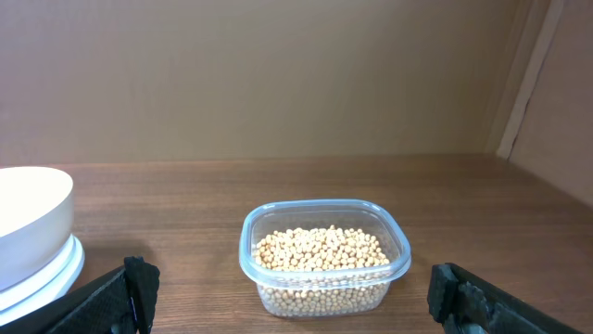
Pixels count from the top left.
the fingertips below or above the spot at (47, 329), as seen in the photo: above
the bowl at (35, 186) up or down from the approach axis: down
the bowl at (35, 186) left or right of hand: left
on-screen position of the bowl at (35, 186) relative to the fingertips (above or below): above
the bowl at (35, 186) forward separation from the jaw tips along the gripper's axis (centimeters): 23.6
